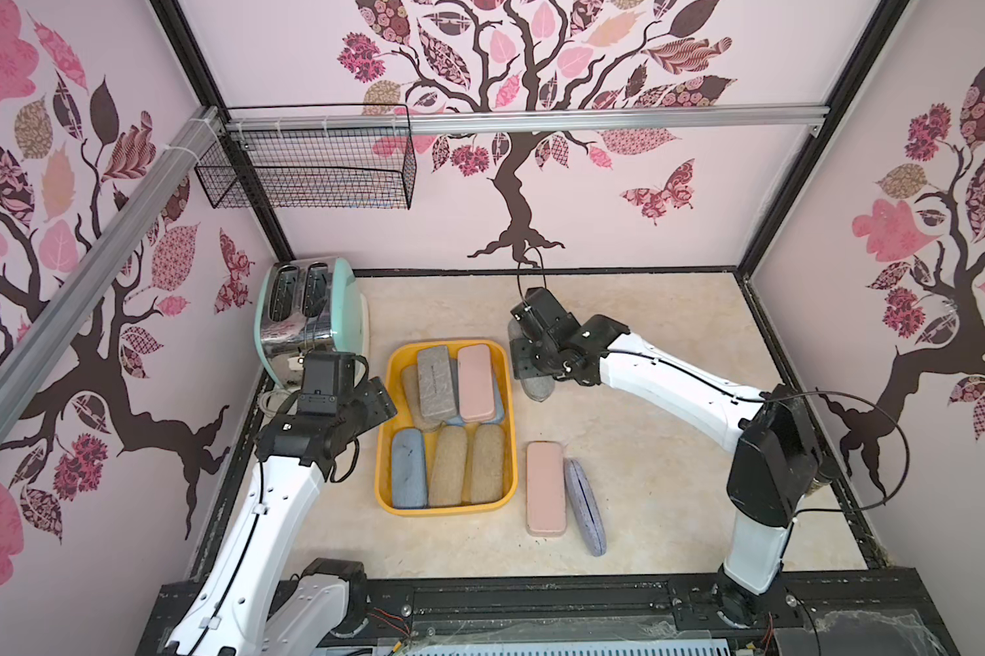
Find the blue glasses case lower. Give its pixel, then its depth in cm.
(455, 420), 92.7 cm
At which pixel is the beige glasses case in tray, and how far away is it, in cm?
(485, 465), 86.8 cm
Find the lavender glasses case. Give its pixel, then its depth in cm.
(582, 496), 81.2 cm
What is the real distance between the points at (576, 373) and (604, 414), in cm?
40.6
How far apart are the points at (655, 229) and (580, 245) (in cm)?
19.0
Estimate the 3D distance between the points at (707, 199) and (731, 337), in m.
0.34
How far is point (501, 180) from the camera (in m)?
1.08
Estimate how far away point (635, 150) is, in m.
1.04
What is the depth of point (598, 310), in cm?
116.1
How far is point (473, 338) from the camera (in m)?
1.11
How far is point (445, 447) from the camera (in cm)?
88.6
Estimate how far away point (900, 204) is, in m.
0.80
